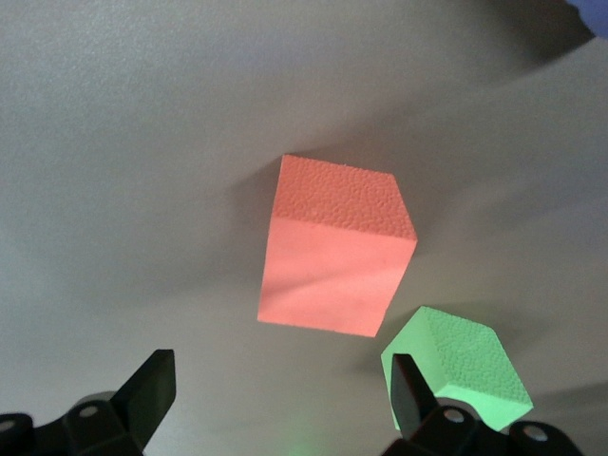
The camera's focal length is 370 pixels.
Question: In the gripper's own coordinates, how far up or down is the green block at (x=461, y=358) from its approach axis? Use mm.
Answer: The TCP, moving up or down in the tool frame to center on the green block at (x=461, y=358), needs to go 21 mm down.

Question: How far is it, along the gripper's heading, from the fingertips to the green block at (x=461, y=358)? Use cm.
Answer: Around 6 cm forward.

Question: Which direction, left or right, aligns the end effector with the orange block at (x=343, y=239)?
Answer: Right, I think.

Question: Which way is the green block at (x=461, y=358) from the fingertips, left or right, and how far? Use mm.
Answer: For the green block at (x=461, y=358): 105 mm to the right.

